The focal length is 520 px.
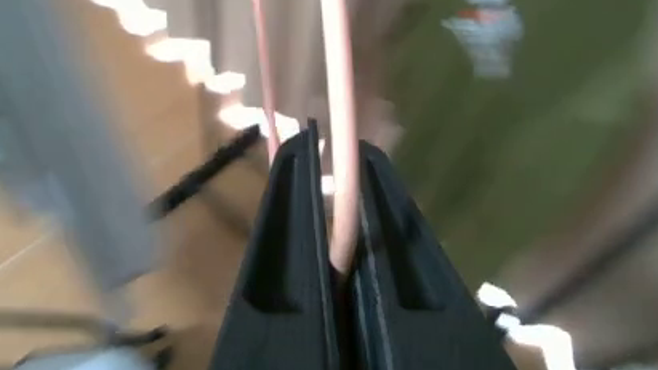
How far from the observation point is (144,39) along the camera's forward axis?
147.6cm

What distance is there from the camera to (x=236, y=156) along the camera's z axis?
129.9 centimetres

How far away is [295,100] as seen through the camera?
1.21 metres

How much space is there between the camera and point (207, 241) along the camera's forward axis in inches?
46.58

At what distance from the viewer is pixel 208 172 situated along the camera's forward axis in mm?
1261

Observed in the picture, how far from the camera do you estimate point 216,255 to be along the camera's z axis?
45.97 inches

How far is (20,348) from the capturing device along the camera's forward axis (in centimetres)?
101.0
